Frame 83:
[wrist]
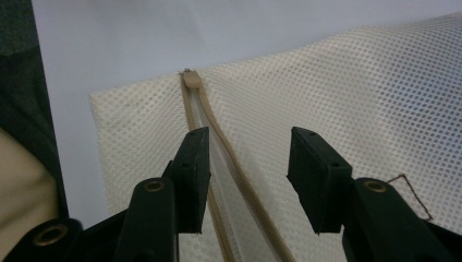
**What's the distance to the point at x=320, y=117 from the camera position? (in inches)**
7.2

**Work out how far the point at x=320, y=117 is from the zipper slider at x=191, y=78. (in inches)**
4.1

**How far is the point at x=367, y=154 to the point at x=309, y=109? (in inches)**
2.1

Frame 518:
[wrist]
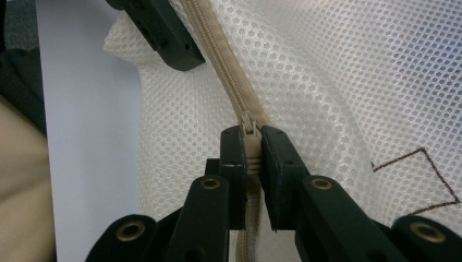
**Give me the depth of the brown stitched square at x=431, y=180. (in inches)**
5.3

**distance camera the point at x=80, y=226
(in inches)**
5.6

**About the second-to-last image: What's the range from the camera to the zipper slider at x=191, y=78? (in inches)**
6.8

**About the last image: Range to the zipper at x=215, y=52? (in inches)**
3.7

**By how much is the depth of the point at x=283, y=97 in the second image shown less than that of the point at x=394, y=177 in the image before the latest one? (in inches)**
3.0

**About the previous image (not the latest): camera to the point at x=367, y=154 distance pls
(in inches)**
6.9

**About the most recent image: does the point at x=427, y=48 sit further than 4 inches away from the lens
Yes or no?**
Yes.

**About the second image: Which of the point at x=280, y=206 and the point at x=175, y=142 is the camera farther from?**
point at x=175, y=142

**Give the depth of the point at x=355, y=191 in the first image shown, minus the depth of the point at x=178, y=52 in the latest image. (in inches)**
-2.1

